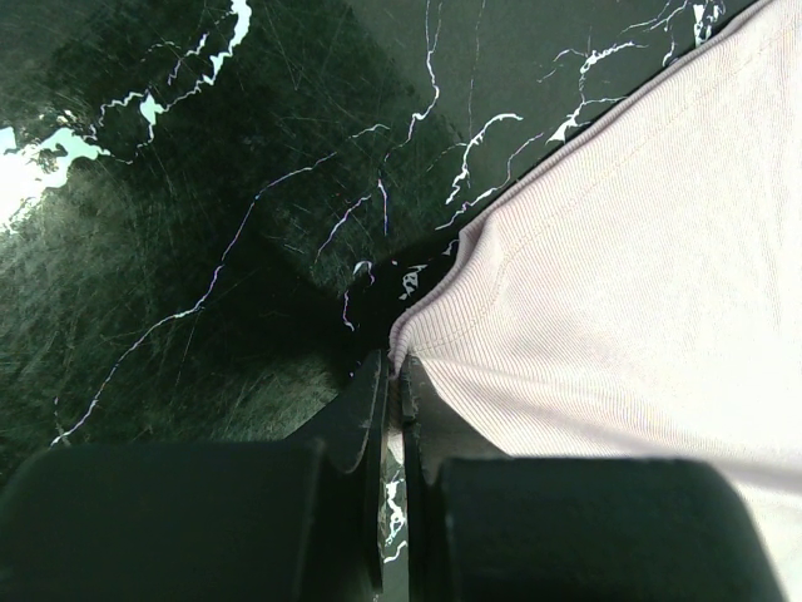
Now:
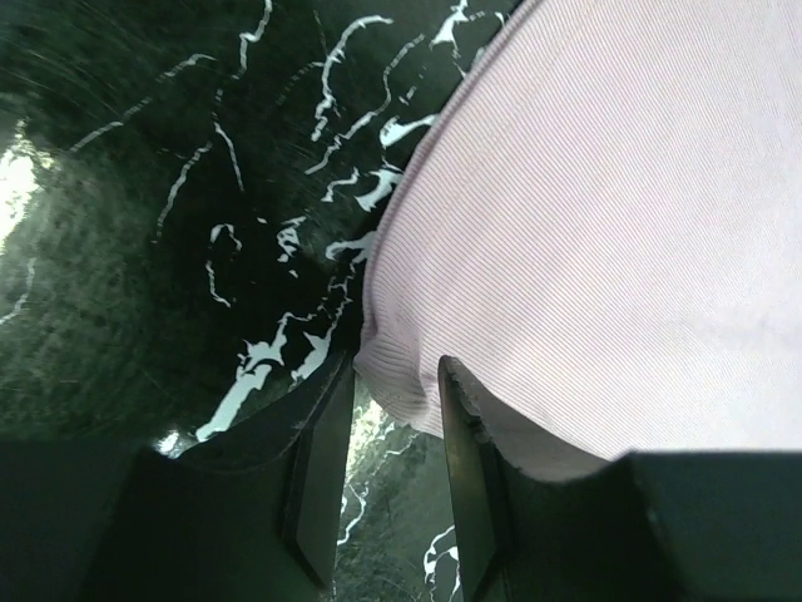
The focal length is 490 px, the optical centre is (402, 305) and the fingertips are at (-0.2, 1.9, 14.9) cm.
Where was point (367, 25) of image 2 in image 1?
[503, 119]
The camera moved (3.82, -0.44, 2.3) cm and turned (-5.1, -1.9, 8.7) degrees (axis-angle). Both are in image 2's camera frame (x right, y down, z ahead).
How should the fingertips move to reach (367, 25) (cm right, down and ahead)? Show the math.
Match in image 1: (503, 119)
Lens distortion: small
Corrected for the turn = (503, 119) rotated by (5.1, 1.9, -8.7) degrees = (490, 51)
Disparity in x = 490 - 367 = 123 px
Pixels from centre = 490 - 402 = 88 px
Depth = (focal length · move right - pixels from centre · move ahead) / disparity = (490 · 3.82 - 88 · 2.3) / 123 = (1871.8 - 202.4) / 123 = 1669.4 / 123 = 13.6 cm
Right of the camera = (x - centre x) · depth / focal length = (367 - 402) · 13.6 / 490 = -1.0 cm
Down from the camera = (y - centre y) · depth / focal length = (25 - 305) · 13.6 / 490 = -7.8 cm
From the fingertips = (right, down, depth) - fingertips = (-1.0, -7.8, 13.6) - (-0.2, 1.9, 14.9) = (-0.8, -9.7, -1.3) cm
Between the fingers? no
